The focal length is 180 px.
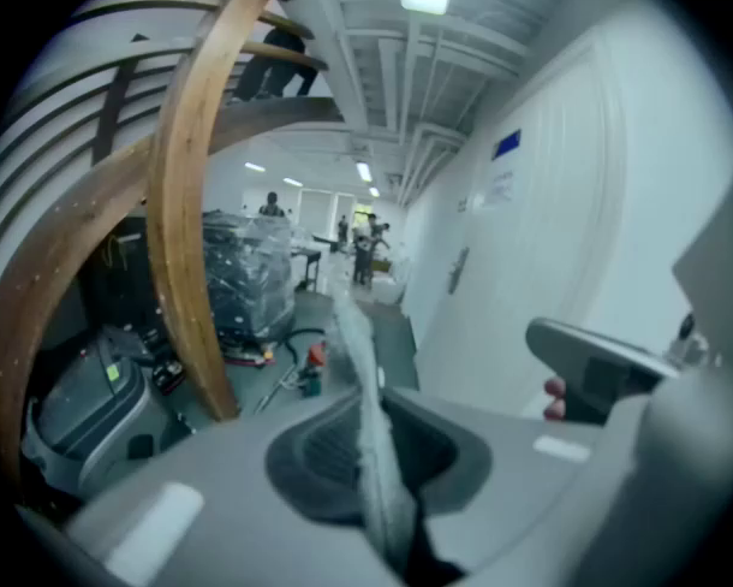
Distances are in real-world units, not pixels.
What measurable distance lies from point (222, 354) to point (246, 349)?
198 mm

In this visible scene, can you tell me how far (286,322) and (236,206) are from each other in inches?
71.98

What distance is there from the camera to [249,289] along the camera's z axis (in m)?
1.035

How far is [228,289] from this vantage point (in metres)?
0.996

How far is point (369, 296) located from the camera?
11.696ft

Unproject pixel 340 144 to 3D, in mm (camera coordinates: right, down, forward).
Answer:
(-431, -2455, 2513)

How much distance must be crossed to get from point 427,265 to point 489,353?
5.275 ft

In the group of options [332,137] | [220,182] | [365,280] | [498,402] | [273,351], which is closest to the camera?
[498,402]

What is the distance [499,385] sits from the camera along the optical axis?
20.85 inches

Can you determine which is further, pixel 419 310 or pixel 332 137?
pixel 332 137

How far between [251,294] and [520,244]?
1441 millimetres

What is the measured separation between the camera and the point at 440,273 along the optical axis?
156.2 centimetres

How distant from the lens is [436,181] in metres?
2.456

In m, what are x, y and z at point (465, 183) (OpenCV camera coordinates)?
(0.819, -0.926, 1.271)

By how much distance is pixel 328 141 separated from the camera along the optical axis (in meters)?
2.571

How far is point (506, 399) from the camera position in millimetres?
468

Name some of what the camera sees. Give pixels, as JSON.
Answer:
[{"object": "dust bag", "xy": [365, 401]}]

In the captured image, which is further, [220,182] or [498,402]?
[220,182]
